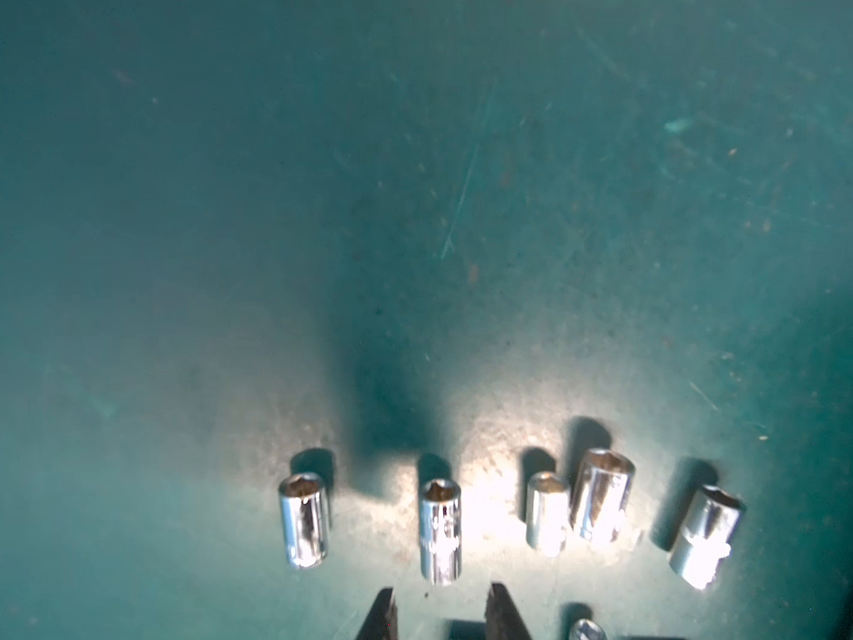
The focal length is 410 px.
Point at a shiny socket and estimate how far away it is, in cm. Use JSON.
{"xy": [301, 491], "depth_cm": 10.3}
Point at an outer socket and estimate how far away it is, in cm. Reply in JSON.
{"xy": [438, 491], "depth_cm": 11.0}
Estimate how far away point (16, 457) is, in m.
0.101
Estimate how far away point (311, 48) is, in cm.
8.0
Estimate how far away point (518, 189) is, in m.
0.092
